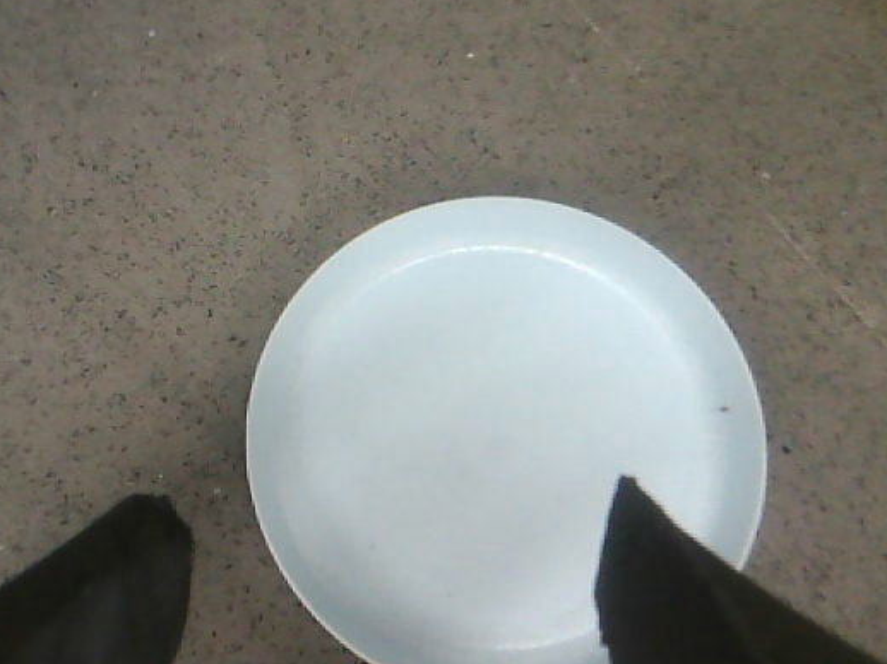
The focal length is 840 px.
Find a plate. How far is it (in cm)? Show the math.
Pixel: (495, 355)
Edges: (310, 610), (687, 277)
Apparent size = sqrt((687 - 310)^2 + (610 - 277)^2) = 503 px
Physical size: about 18.3 cm
Depth = focal length * physical size / apparent size = 840 * 18.3 / 503 = 30.6 cm
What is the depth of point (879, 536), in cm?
31.3
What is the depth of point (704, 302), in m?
0.314
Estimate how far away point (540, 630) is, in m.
0.295
